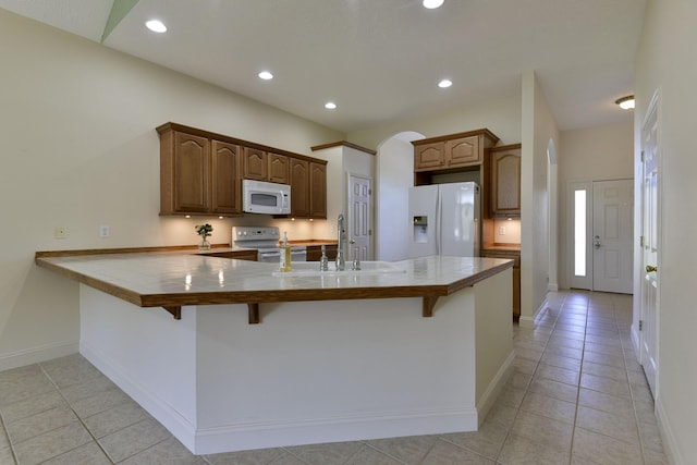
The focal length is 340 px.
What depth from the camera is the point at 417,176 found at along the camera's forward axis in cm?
495

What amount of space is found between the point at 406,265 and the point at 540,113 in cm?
318

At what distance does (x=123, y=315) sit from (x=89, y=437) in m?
0.78

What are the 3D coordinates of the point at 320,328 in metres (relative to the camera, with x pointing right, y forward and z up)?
(-0.14, 1.74, -0.50)

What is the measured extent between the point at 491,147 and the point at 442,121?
926 mm

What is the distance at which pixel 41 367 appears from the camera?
2.80 metres

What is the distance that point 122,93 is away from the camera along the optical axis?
11.0 feet

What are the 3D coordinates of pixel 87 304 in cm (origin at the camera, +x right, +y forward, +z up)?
(-230, 298, -63)

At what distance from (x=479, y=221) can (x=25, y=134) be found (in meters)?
4.71

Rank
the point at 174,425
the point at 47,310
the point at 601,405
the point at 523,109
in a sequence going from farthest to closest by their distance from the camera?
the point at 523,109 → the point at 47,310 → the point at 601,405 → the point at 174,425

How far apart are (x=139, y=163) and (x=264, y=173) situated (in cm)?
137

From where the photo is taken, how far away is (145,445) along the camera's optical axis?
68.1 inches

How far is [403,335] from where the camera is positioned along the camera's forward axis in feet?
5.91

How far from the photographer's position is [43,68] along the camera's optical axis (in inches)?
114

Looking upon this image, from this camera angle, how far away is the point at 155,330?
195 centimetres

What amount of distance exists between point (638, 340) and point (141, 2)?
4.97 metres

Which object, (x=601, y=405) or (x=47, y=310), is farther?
(x=47, y=310)

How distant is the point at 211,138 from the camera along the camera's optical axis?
379 centimetres

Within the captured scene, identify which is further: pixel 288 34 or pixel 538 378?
pixel 288 34

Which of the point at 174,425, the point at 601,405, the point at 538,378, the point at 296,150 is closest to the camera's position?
the point at 174,425

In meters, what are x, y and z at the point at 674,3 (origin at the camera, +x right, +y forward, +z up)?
(1.70, 1.75, 1.19)

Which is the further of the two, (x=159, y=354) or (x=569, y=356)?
(x=569, y=356)

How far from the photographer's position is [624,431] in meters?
1.85
